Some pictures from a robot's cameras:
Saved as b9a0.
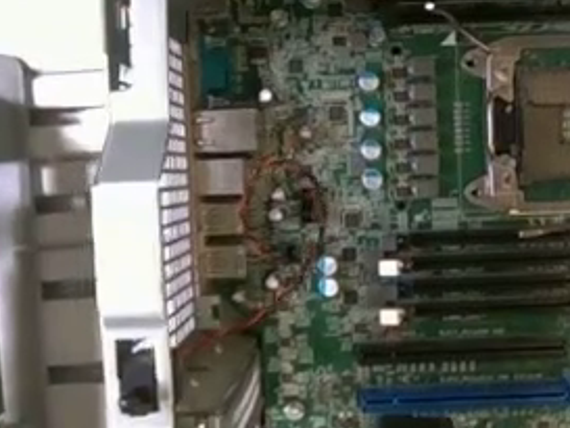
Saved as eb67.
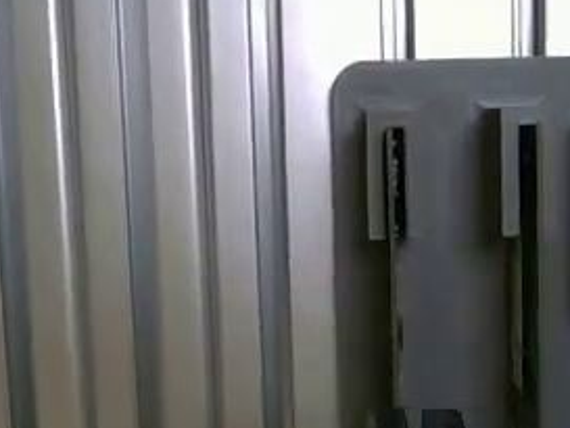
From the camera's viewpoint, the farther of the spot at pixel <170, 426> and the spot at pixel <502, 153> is the spot at pixel <170, 426>.
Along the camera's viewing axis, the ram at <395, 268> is 22.6 centimetres out.
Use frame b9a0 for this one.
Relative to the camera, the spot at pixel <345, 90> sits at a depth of 35.8 centimetres.
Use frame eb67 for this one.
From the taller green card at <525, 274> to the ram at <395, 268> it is 3.6 centimetres.
